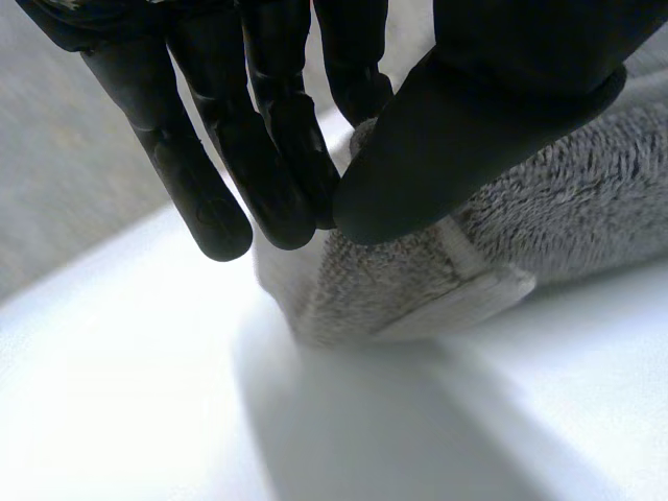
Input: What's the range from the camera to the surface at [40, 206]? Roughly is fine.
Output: Approximately 0.57m.
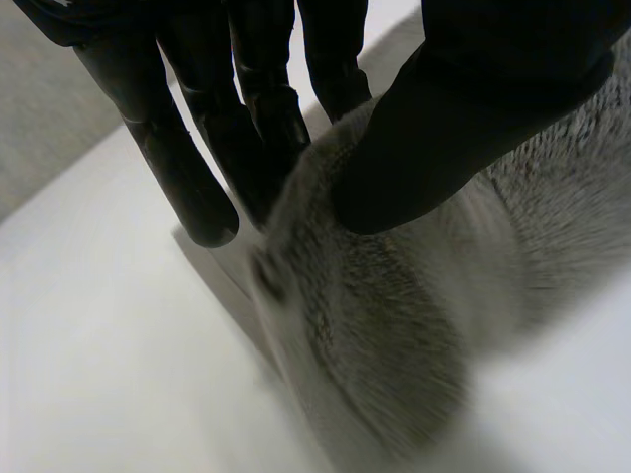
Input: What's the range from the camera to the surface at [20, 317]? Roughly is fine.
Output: Approximately 0.39m.
